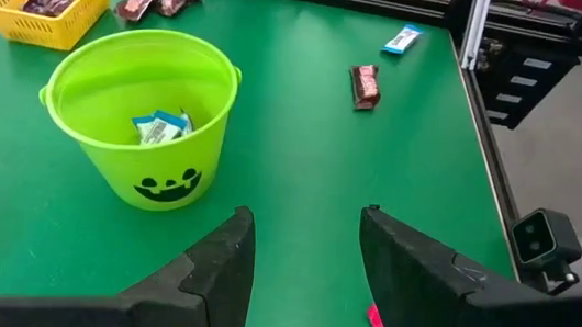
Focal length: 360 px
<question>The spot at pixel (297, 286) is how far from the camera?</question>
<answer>~31.9 cm</answer>
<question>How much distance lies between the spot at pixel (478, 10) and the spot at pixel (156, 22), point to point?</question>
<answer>~50.1 cm</answer>
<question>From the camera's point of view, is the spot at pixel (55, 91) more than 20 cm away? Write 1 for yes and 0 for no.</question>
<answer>1</answer>
